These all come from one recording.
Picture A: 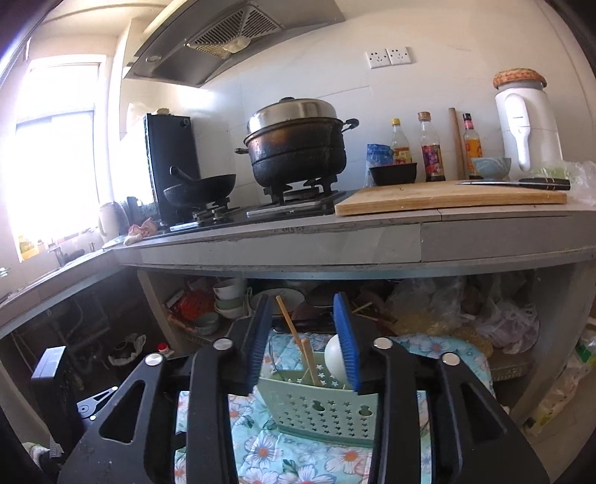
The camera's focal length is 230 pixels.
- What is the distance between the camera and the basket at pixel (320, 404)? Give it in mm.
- 223 mm or so.
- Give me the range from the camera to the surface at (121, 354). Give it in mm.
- The surface at (121, 354) sits about 753 mm away.
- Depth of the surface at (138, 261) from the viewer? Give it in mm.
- Roughly 659 mm.
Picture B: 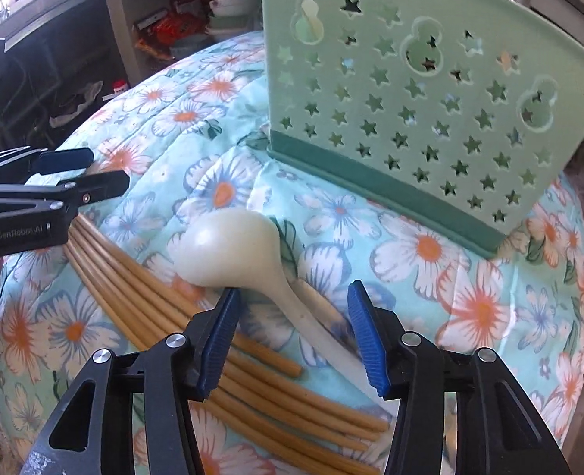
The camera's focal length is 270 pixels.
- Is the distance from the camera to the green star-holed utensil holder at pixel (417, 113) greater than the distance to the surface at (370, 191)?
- No.
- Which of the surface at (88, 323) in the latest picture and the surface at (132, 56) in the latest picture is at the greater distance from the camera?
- The surface at (132, 56) in the latest picture lies farther out.
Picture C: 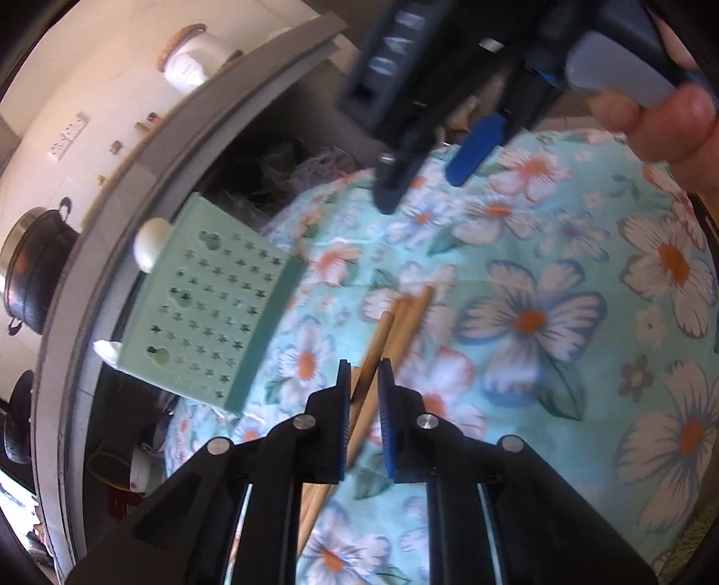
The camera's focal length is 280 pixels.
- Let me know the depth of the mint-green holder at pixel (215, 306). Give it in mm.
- About 233 mm.
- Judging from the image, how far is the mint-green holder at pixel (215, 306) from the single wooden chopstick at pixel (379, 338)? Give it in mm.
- Somewhere around 163 mm.
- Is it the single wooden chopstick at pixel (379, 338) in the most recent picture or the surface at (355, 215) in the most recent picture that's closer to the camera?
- the single wooden chopstick at pixel (379, 338) in the most recent picture
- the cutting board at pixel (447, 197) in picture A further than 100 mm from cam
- Yes.
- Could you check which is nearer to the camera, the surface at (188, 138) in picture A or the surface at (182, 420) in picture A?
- The surface at (182, 420) in picture A.
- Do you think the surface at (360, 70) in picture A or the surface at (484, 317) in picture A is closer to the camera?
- The nearer one is the surface at (484, 317) in picture A.
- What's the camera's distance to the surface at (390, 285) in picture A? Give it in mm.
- About 748 mm from the camera.
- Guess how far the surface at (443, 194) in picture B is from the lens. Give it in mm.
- Somewhere near 134 mm.
